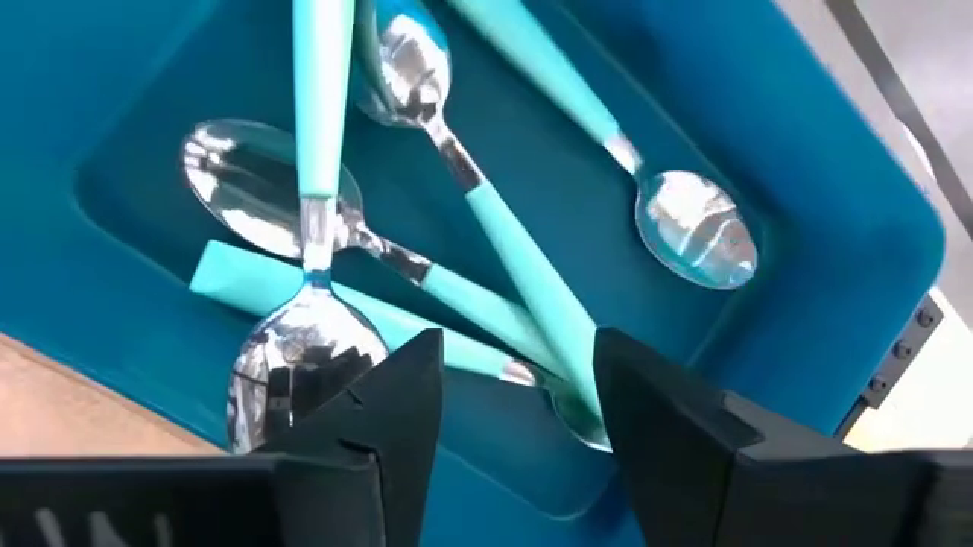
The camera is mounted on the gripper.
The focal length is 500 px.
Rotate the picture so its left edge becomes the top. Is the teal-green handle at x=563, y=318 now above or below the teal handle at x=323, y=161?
Below.
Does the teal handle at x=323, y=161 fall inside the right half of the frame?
No.
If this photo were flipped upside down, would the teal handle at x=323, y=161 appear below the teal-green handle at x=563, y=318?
Yes.
